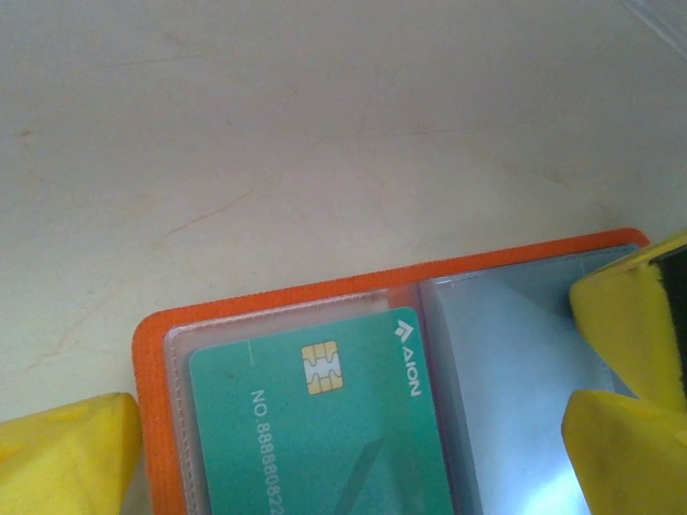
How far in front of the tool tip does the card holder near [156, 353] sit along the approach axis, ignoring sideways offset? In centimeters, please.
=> 0.9 cm.
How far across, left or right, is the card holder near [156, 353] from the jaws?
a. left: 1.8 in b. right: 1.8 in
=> a. left: 1.8 in
